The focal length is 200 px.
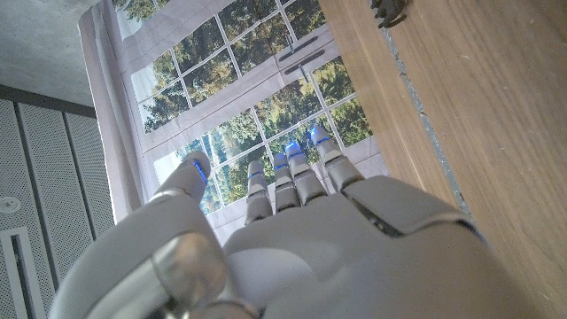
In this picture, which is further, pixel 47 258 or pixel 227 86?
pixel 47 258

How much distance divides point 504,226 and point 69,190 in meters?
1.678

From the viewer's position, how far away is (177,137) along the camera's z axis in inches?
26.42

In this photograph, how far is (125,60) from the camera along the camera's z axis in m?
0.757

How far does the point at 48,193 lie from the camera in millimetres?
1035

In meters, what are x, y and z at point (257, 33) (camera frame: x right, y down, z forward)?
(-0.068, -0.377, 0.621)

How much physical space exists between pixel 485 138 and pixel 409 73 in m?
0.122

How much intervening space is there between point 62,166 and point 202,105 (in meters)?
1.110

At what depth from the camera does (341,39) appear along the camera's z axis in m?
0.492

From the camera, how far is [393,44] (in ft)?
0.914

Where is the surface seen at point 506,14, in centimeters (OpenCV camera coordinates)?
(15.5, -9.4, 13.6)

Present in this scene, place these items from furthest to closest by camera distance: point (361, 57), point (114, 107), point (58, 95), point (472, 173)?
1. point (58, 95)
2. point (114, 107)
3. point (361, 57)
4. point (472, 173)

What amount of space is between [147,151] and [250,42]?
487 millimetres

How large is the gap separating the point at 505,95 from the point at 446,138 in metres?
0.096

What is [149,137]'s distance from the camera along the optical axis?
2.289 feet

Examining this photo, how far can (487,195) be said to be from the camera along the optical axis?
0.213m

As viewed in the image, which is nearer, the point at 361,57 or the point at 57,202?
the point at 361,57

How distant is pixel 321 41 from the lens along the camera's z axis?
57.0cm

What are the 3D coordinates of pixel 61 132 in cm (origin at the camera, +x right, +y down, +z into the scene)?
(-131.0, -17.6, 119.6)

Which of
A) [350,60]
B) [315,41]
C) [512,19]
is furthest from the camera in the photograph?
[315,41]

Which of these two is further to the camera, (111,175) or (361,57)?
(111,175)

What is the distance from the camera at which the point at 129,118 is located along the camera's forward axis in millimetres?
726

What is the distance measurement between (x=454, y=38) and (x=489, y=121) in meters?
0.077
